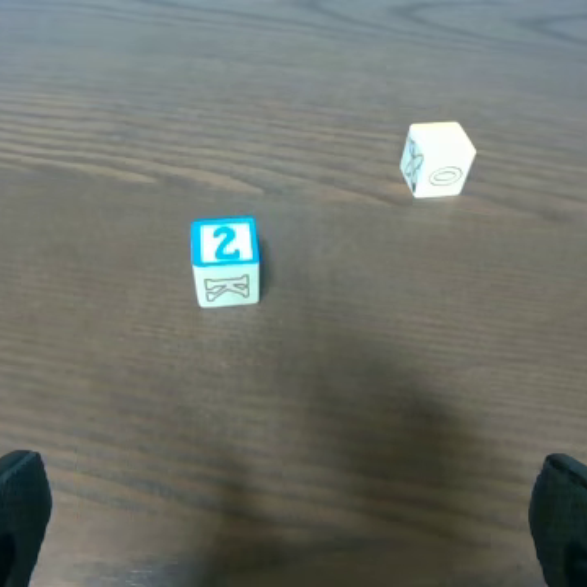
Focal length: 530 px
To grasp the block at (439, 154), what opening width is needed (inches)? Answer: 1.6 inches.
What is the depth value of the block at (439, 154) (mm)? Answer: 290 millimeters.
